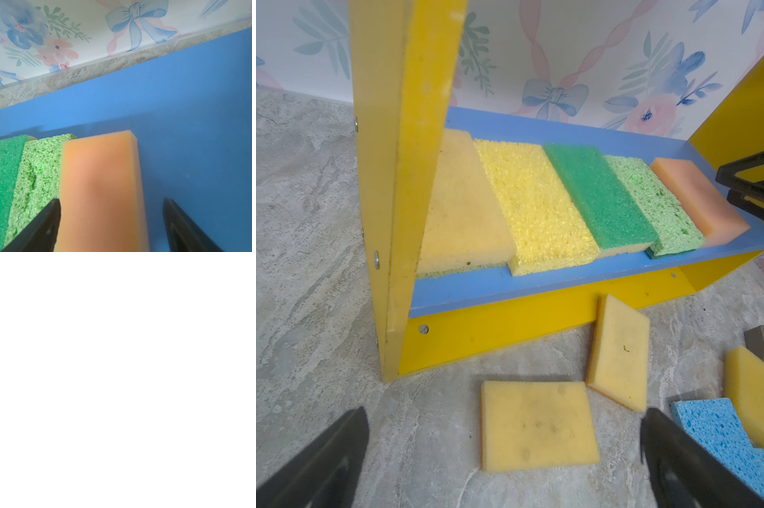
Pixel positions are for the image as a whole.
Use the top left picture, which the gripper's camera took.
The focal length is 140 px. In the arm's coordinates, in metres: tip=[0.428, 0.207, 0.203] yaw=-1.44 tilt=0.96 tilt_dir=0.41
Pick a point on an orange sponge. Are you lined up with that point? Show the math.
Orange sponge: at (99, 170)
Spot straight below the gripper: (115, 205)
Error right in the image ~ -0.014 m
Error up in the image ~ 0.024 m
Image right, in the arm's axes = (cos(yaw), sin(yaw)) = (cos(-1.44), sin(-1.44)) = (0.130, -0.991)
Image up, in the arm's axes = (-sin(yaw), cos(yaw)) = (0.991, 0.130)
Move = error right * image right + error up * image up = -0.014 * (0.130, -0.991) + 0.024 * (0.991, 0.130) = (0.022, 0.017) m
Goal = tip + move = (0.428, 0.207) + (0.022, 0.017) = (0.450, 0.224) m
Distance to move = sqrt(0.022**2 + 0.017**2) = 0.028 m
Lined up (within 0.02 m)? 0.028 >= 0.02, so no
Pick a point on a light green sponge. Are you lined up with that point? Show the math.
Light green sponge: at (38, 174)
Spot straight below the gripper: (115, 205)
Error right in the image ~ -0.092 m
Error up in the image ~ 0.027 m
Image right, in the arm's axes = (cos(yaw), sin(yaw)) = (cos(-1.44), sin(-1.44)) = (0.130, -0.991)
Image up, in the arm's axes = (-sin(yaw), cos(yaw)) = (0.991, 0.130)
Move = error right * image right + error up * image up = -0.092 * (0.130, -0.991) + 0.027 * (0.991, 0.130) = (0.015, 0.095) m
Goal = tip + move = (0.428, 0.207) + (0.015, 0.095) = (0.443, 0.302) m
Distance to move = sqrt(0.015**2 + 0.095**2) = 0.096 m
Lined up (within 0.02 m)? 0.096 >= 0.02, so no
